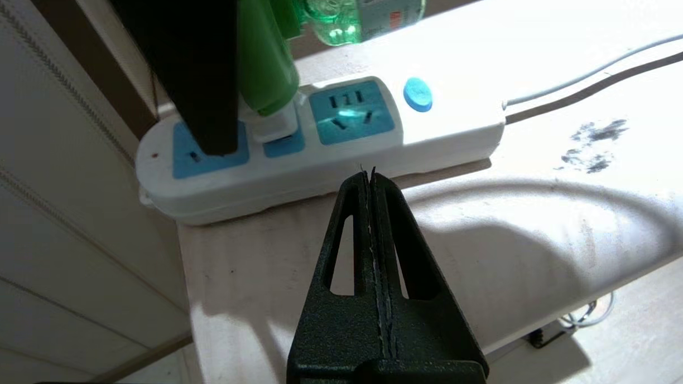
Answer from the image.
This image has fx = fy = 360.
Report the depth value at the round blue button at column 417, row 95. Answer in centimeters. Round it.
20 cm, roughly.
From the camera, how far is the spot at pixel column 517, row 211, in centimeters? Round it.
That's 22 cm.
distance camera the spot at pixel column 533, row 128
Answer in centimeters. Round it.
25 cm.
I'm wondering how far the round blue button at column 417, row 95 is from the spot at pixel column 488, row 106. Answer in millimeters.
39 mm
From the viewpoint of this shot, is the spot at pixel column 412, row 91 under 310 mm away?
Yes
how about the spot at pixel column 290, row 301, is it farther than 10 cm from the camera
Yes
